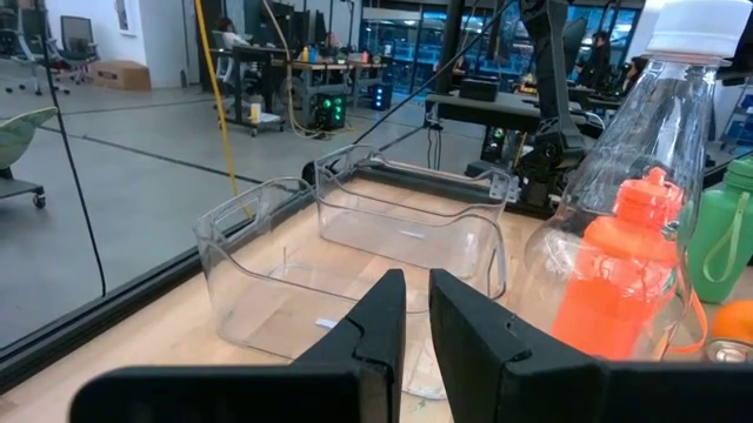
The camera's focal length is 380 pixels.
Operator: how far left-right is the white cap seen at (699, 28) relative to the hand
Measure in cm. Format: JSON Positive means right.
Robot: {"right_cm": 11.9}
